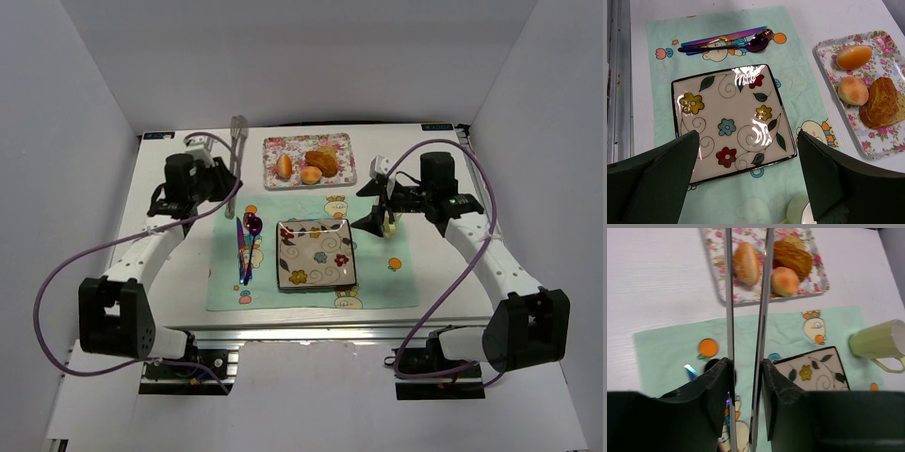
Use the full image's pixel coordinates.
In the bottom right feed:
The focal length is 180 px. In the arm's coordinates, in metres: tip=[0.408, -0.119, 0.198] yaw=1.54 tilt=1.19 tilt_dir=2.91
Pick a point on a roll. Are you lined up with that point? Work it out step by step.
Roll: pixel (747, 263)
Going straight down, the gripper lands at: (703, 377)
Offset right in the image ≈ 0.053 m
Offset up in the image ≈ 0.202 m
Image right, in the arm's axes = (cos(yaw), sin(yaw)) = (cos(1.54), sin(1.54)) = (0.031, 1.000)
Image up, in the arm's axes = (-sin(yaw), cos(yaw)) = (-1.000, 0.031)
Move = offset right × image right + offset up × image up = 0.053 × (0.031, 1.000) + 0.202 × (-1.000, 0.031) = (-0.200, 0.059) m
New position = tip + move = (0.408, -0.119) + (-0.200, 0.059) = (0.208, -0.060) m
Length of the move = √((-0.200)² + 0.059²) = 0.209 m
Lined up (within 0.02 m)? 0.209 ≥ 0.02, so no
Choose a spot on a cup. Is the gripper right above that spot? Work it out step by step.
Cup: pixel (879, 342)
Going straight down, the gripper lands at: (703, 377)
Offset right in the image ≈ 0.363 m
Offset up in the image ≈ 0.080 m
Image right, in the arm's axes = (cos(yaw), sin(yaw)) = (cos(1.54), sin(1.54)) = (0.031, 1.000)
Image up, in the arm's axes = (-sin(yaw), cos(yaw)) = (-1.000, 0.031)
Move = offset right × image right + offset up × image up = 0.363 × (0.031, 1.000) + 0.080 × (-1.000, 0.031) = (-0.069, 0.365) m
New position = tip + move = (0.408, -0.119) + (-0.069, 0.365) = (0.339, 0.246) m
Length of the move = √((-0.069)² + 0.365²) = 0.371 m
Lined up (within 0.02 m)? 0.371 ≥ 0.02, so no
